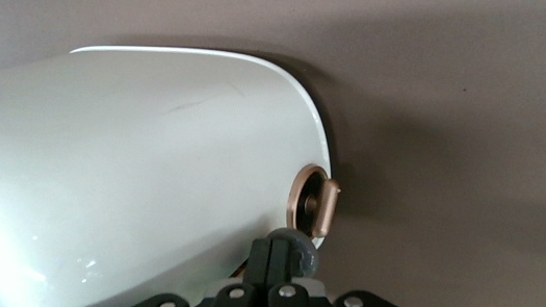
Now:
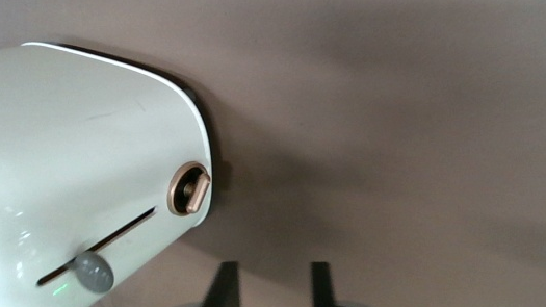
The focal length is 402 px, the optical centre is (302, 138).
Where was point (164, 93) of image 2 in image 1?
[264, 73]
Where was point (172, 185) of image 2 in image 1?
[292, 199]
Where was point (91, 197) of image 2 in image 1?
[195, 217]
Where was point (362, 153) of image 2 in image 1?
out of view
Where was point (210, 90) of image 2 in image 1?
[318, 68]
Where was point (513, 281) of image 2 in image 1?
out of view
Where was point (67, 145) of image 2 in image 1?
[153, 141]
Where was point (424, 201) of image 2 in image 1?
out of view
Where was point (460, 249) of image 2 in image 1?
out of view
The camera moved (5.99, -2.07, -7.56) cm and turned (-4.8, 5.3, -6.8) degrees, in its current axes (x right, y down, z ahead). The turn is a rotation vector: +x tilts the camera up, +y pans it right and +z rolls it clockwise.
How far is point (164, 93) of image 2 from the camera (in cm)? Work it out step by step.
In image 1: (264, 73)
Lens distortion: small
Corrected for the turn = (264, 73) rotated by (4.8, -5.3, 6.8) degrees = (235, 30)
Shift in x = 235 - 164 = 71 px
Pixels from centre = 235 - 302 = -67 px
Depth = (focal length * move right - pixels from centre * move ahead) / shift = (402 * 5.99 - (-67) * (-7.56)) / 71 = (2407.98 - 506.52) / 71 = 1901.46 / 71 = 26.8 cm
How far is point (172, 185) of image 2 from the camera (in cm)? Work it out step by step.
In image 1: (292, 199)
Lens distortion: small
Corrected for the turn = (292, 199) rotated by (4.8, -5.3, 6.8) degrees = (250, 161)
Shift in x = 250 - 172 = 78 px
Pixels from centre = 250 - 302 = -52 px
Depth = (focal length * move right - pixels from centre * move ahead) / shift = (402 * 5.99 - (-52) * (-7.56)) / 78 = (2407.98 - 393.12) / 78 = 2014.86 / 78 = 25.8 cm
